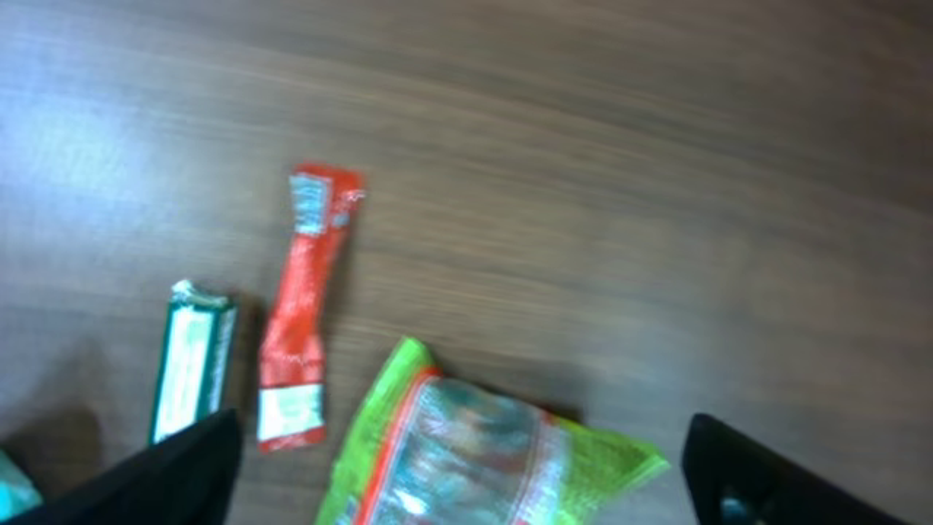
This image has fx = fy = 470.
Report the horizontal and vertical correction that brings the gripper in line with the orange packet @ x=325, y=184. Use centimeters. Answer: Move 7.2 centimeters to the left and 0.6 centimeters up.
